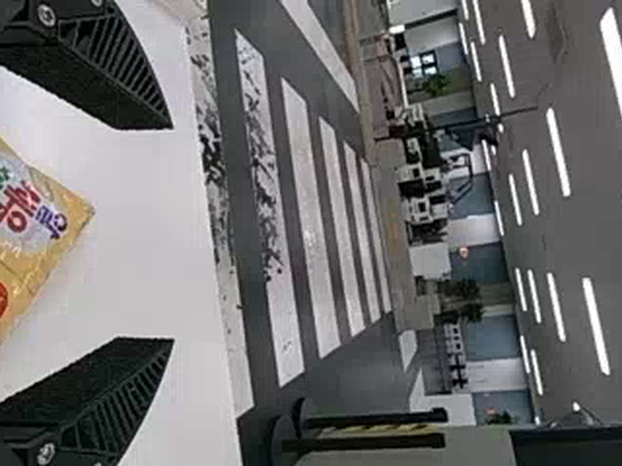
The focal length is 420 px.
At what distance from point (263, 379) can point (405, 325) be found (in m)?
4.551

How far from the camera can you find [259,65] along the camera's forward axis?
9.897ft

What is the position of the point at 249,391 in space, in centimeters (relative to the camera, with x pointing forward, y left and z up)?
(214.5, 30.9, -80.3)

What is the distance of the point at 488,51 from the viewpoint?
976.0 centimetres

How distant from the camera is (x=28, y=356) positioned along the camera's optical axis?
1.194ft

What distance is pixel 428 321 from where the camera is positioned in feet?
21.274

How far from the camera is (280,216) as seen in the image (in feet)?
9.603

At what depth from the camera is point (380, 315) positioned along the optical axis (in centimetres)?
541.1

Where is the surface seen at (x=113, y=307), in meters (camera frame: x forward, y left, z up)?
(0.459, 0.212, -0.081)

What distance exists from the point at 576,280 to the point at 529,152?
8.748 feet

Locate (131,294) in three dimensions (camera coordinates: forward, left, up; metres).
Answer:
(0.486, 0.205, -0.070)

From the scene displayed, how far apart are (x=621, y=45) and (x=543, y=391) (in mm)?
9745

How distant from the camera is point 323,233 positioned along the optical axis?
3773mm

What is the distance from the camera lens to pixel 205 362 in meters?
0.593

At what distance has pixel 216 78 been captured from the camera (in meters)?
2.389

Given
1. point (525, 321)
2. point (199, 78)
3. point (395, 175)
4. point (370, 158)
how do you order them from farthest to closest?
point (525, 321), point (395, 175), point (370, 158), point (199, 78)

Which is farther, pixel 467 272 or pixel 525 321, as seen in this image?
pixel 467 272

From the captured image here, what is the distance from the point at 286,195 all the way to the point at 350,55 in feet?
14.844

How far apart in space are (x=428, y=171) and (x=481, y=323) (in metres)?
6.302

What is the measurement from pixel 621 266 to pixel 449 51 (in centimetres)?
1153.7

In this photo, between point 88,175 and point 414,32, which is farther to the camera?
point 414,32

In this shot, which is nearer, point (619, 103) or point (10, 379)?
point (10, 379)

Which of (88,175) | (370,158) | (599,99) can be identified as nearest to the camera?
(88,175)
